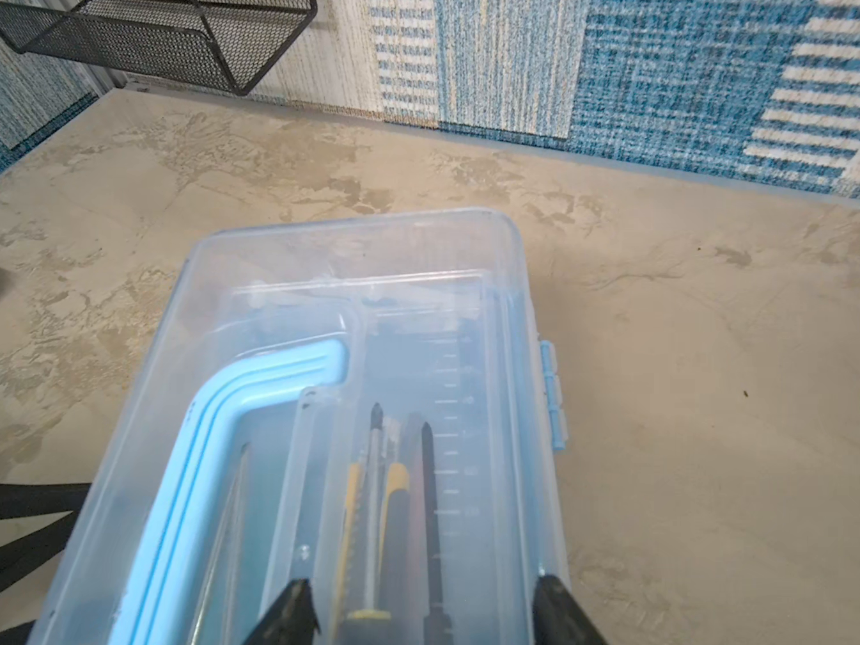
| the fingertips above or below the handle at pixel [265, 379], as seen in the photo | below |
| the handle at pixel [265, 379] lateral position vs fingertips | 2 inches left |
